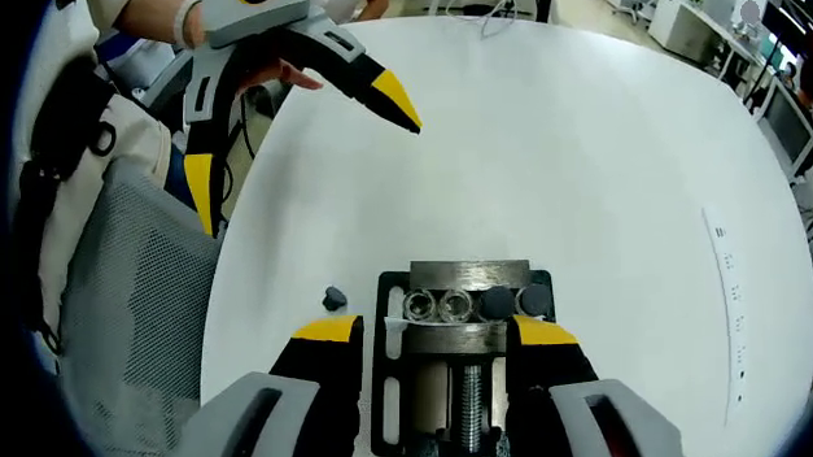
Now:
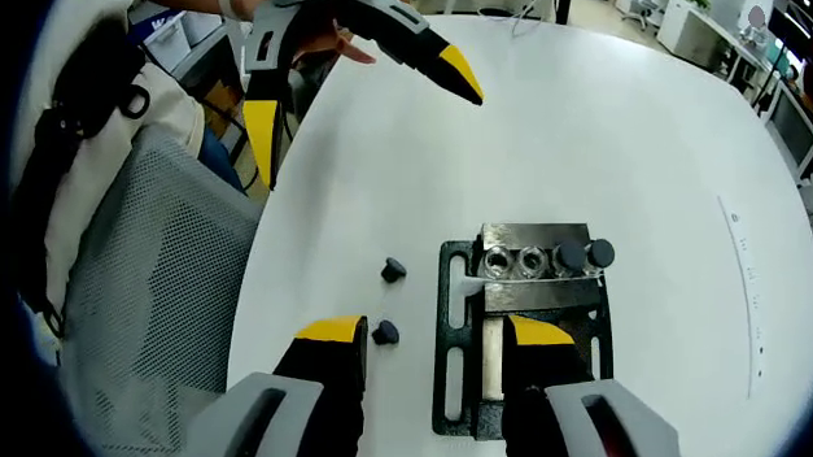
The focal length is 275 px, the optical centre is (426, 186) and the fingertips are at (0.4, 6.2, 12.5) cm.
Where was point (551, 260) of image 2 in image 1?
[479, 304]
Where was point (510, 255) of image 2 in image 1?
[435, 296]
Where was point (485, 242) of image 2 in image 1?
[411, 281]
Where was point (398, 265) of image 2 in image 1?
[338, 295]
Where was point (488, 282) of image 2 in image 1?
[411, 323]
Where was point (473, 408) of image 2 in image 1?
[409, 436]
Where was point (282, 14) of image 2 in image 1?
[217, 57]
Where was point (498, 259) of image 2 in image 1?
[422, 300]
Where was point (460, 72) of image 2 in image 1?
[394, 100]
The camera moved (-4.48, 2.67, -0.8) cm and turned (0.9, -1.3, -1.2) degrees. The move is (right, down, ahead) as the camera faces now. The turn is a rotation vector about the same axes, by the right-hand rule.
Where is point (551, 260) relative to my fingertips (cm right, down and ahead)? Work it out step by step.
Match in image 1: (479, 304)
Lens distortion: too large to triangulate
Depth by eye ≈ 15.7 cm
Right of the camera ≈ 7.9 cm
Down from the camera ≈ 4.6 cm
Offset = (right, down, depth) - fingertips = (7.9, 4.6, 15.7) - (0.4, 6.2, 12.5) = (7.5, -1.6, 3.2) cm
Between the fingers? no
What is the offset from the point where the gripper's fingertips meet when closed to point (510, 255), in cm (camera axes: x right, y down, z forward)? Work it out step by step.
Match in image 1: (435, 296)
Lens distortion: small
With the camera's turn undone = (435, 296) rotated by (-0.9, 1.3, 1.2) degrees = (439, 301)
Shift in x = 439 - 510 = -71 px
Pixels from centre = 439 - 426 = 13 px
Depth = (focal length * move right - pixels from centre * move ahead) / shift = (275 * (-4.48) - 13 * (-0.8)) / (-71) = (-1232 - (-10.4)) / (-71) = -1221.6 / (-71) = 17.2 cm
Right of the camera ≈ 5.5 cm
Down from the camera ≈ 4.5 cm
Offset = (right, down, depth) - fingertips = (5.5, 4.5, 17.2) - (0.4, 6.2, 12.5) = (5.1, -1.7, 4.7) cm
Between the fingers? no
